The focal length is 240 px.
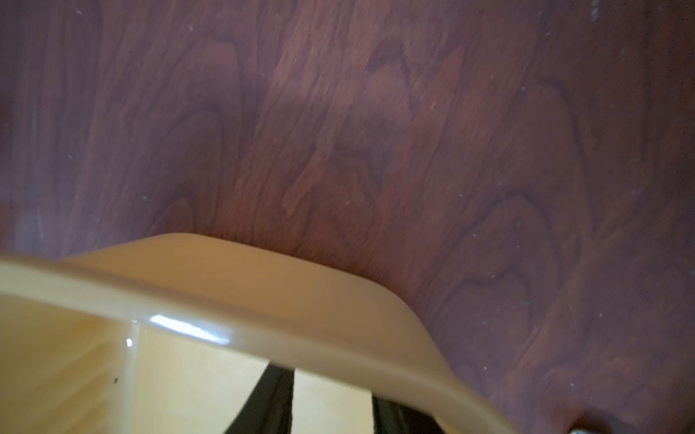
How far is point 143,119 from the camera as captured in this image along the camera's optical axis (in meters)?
0.10

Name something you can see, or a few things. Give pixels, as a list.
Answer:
- box (262, 300)

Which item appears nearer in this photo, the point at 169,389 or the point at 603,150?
the point at 603,150

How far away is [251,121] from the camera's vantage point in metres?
0.10

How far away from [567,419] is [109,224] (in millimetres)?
230

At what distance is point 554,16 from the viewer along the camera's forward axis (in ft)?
0.29

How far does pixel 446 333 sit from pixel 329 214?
2.92 inches

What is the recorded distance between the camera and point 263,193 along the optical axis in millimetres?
105

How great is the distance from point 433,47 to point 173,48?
102 millimetres

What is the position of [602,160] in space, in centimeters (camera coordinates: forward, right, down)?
(9.7, 10.6, -2.0)

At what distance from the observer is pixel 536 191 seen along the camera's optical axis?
0.328 ft

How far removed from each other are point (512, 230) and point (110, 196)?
175 mm

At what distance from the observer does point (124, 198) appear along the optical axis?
0.352 feet

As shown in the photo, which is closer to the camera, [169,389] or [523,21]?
[523,21]

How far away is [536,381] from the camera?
11.4 centimetres

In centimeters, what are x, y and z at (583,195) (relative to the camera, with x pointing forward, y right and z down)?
(9.9, 10.1, -0.7)

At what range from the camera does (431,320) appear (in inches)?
4.37
